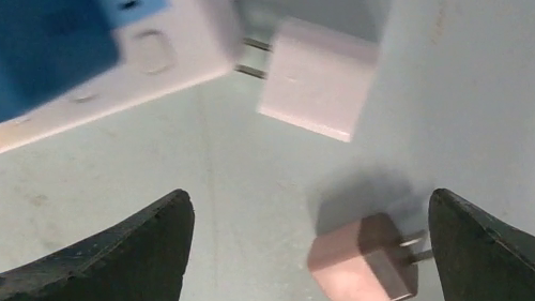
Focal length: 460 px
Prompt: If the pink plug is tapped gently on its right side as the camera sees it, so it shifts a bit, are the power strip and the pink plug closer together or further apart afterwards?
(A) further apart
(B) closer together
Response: B

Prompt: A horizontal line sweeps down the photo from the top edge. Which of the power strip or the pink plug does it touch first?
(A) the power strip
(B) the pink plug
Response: A

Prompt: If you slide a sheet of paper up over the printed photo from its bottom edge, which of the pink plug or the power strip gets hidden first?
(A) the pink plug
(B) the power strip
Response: A

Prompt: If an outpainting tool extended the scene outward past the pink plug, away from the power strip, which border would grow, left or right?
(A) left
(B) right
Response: B

